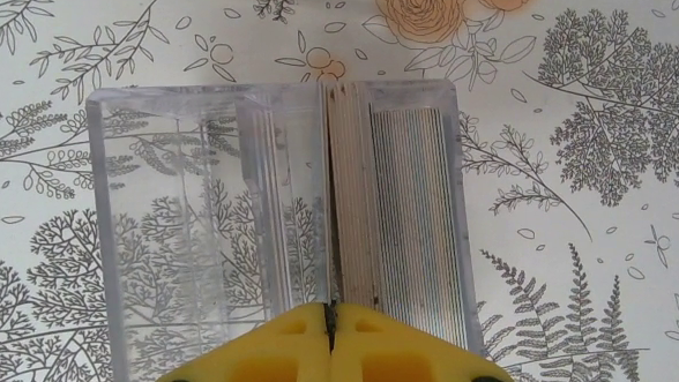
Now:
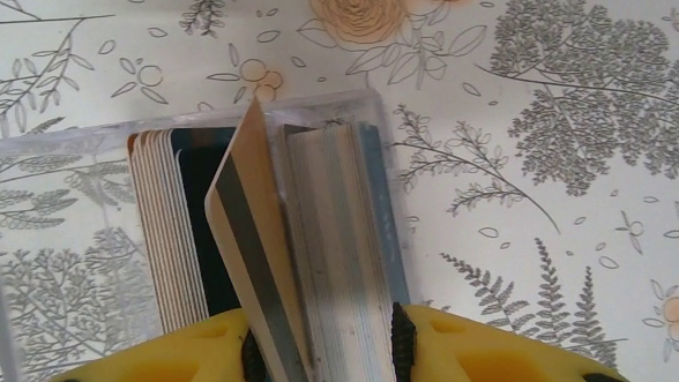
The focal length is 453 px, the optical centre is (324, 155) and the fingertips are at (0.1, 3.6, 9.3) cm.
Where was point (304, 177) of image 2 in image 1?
[388, 152]
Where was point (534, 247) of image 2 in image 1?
[567, 252]
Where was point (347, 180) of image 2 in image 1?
[428, 162]
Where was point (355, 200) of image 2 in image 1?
[434, 182]
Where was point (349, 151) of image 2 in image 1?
[432, 133]
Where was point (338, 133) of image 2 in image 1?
[423, 114]
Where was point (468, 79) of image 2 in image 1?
[516, 85]
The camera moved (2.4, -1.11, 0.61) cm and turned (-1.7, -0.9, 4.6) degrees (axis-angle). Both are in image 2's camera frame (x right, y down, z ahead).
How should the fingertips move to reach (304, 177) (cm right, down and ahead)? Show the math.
In image 1: (388, 152)
Lens distortion: small
Without the rotation = (388, 152) rotated by (1.7, 0.9, -4.6) degrees = (394, 133)
Disparity in x = 394 - 304 = 90 px
Pixels from centre = 394 - 324 = 70 px
Depth = (focal length * move right - pixels from centre * move ahead) / disparity = (453 * 2.4 - 70 * 0.61) / 90 = (1087.2 - 42.7) / 90 = 1044.5 / 90 = 11.6 cm
Right of the camera = (x - centre x) * depth / focal length = (304 - 324) * 11.6 / 453 = -0.5 cm
Down from the camera = (y - centre y) * depth / focal length = (177 - 155) * 11.6 / 453 = 0.6 cm
Offset = (right, down, depth) - fingertips = (-0.5, 0.6, 11.6) - (0.1, 3.6, 9.3) = (-0.6, -3.0, 2.3) cm
If I closed now, would that point be between the fingertips? no
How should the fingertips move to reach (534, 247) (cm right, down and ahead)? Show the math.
In image 1: (567, 252)
Lens distortion: small
Without the rotation = (567, 252) rotated by (1.7, 0.9, -4.6) degrees = (581, 219)
Disparity in x = 581 - 534 = 47 px
Pixels from centre = 581 - 324 = 257 px
Depth = (focal length * move right - pixels from centre * move ahead) / disparity = (453 * 2.4 - 257 * 0.61) / 47 = (1087.2 - 156.77) / 47 = 930.43 / 47 = 19.8 cm
Right of the camera = (x - centre x) * depth / focal length = (534 - 324) * 19.8 / 453 = 9.2 cm
Down from the camera = (y - centre y) * depth / focal length = (247 - 155) * 19.8 / 453 = 4.0 cm
Offset = (right, down, depth) - fingertips = (9.2, 4.0, 19.8) - (0.1, 3.6, 9.3) = (9.1, 0.4, 10.5) cm
If I closed now, would that point be between the fingertips? no
